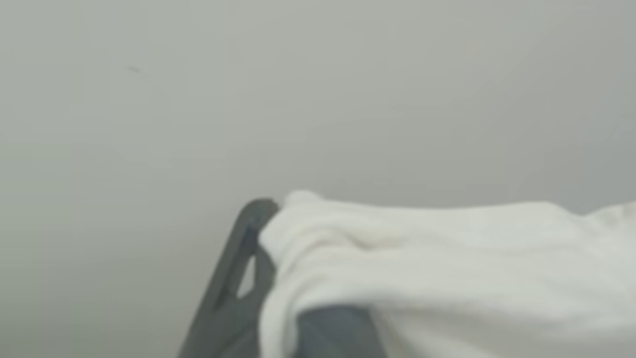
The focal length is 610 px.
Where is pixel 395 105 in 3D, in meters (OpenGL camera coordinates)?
(0.064, 0.062, -0.507)

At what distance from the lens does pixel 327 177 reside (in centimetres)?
53.3

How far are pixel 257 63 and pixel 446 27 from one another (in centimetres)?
15.2

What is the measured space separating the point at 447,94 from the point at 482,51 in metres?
0.044

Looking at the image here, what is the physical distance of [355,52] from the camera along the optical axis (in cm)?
48.3

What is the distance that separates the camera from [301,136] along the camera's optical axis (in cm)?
51.5

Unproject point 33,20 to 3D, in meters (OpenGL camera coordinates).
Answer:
(-0.217, 0.122, -0.456)

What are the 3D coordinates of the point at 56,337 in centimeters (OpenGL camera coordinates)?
(-25.5, -15.4, -58.5)

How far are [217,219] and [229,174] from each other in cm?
4.7

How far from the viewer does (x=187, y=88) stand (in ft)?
1.602

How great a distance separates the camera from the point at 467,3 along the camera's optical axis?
47.2 cm

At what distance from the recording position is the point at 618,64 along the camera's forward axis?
1.654 feet

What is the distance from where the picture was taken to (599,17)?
19.09 inches

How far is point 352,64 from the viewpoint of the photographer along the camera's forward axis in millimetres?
488

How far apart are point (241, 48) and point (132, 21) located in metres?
0.085

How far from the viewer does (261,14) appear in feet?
1.524

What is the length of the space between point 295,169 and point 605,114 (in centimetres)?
27.0
